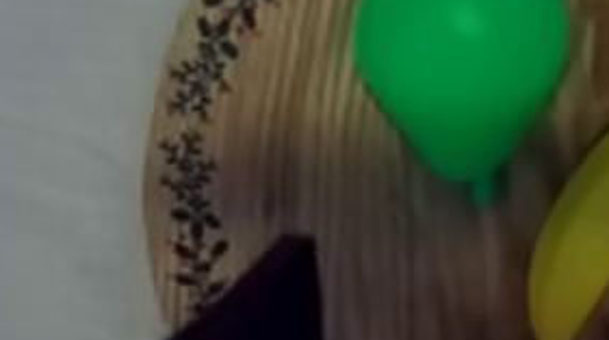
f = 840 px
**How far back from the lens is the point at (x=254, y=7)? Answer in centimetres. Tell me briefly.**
Roughly 31.8 cm from the viewpoint.

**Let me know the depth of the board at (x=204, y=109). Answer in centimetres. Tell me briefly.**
Maybe 32.6 cm.

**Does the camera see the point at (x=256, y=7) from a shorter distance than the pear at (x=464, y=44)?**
No.

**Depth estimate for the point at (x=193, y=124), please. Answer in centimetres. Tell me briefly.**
Roughly 32.8 cm.

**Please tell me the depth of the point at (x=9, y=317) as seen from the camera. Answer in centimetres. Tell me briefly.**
37.5 cm from the camera.

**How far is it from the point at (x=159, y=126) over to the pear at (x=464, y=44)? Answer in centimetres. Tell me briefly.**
Looks like 13.6 cm.

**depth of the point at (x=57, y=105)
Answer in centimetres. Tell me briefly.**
Depth: 35.6 cm.

